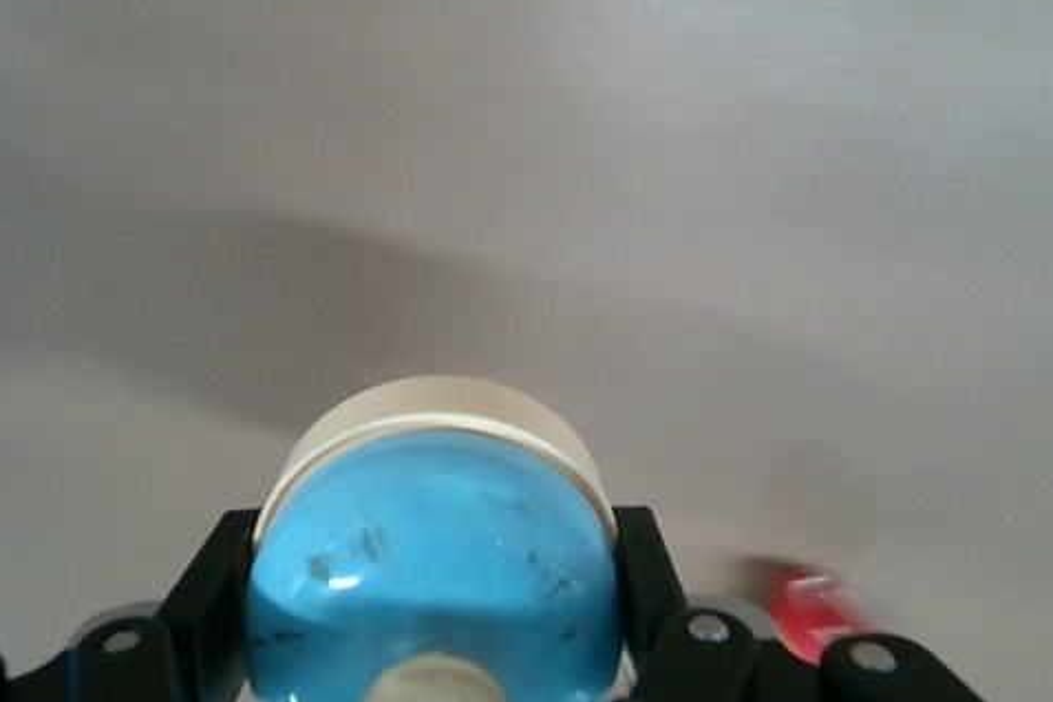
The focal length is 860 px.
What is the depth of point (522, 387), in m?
0.25
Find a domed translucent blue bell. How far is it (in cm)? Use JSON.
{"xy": [435, 612], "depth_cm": 11.3}
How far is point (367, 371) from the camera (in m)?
0.25
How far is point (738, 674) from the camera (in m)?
0.10
